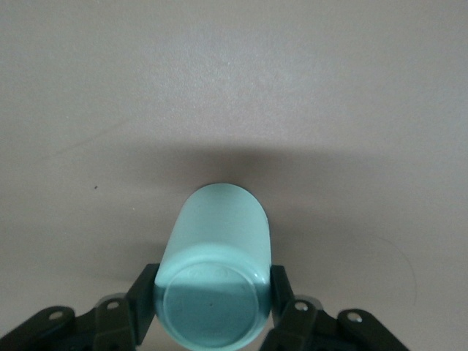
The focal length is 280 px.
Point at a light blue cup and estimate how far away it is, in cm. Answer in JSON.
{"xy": [212, 281], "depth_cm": 12.8}
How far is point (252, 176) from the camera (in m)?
0.201
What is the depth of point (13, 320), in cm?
22.2
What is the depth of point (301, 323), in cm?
10.3
